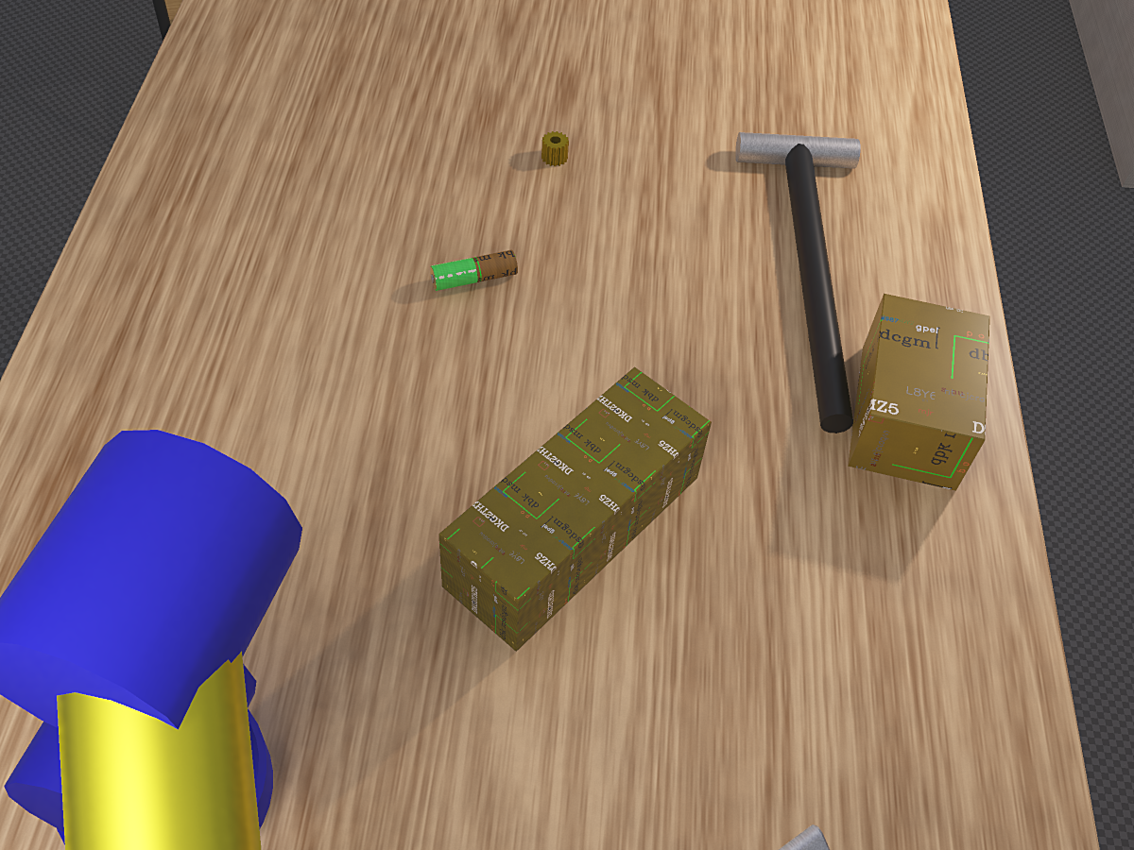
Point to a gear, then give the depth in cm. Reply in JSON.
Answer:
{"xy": [555, 148], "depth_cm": 106.9}

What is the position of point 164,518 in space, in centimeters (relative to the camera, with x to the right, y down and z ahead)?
(-15.6, 3.6, 46.1)

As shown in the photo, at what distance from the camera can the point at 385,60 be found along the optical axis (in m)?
1.16

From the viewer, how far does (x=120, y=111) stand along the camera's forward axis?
2.51m

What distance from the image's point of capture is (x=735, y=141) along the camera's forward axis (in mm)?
1120

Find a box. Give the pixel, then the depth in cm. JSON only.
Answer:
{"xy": [921, 392], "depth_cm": 86.4}

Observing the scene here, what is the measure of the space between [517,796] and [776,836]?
16.1 centimetres

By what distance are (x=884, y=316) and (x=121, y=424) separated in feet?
1.91

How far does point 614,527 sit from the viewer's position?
801 millimetres

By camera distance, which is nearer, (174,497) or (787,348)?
(174,497)

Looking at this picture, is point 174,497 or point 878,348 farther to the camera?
point 878,348

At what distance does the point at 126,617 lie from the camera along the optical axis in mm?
439

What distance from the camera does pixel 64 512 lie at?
1.556 feet

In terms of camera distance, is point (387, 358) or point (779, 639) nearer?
point (779, 639)

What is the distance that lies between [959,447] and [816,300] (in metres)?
0.18

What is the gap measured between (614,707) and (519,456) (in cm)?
20.9

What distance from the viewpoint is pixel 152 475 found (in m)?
0.47

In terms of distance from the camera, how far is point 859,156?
108.7 cm

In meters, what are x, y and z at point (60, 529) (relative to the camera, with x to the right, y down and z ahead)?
(-0.198, 0.041, 0.464)
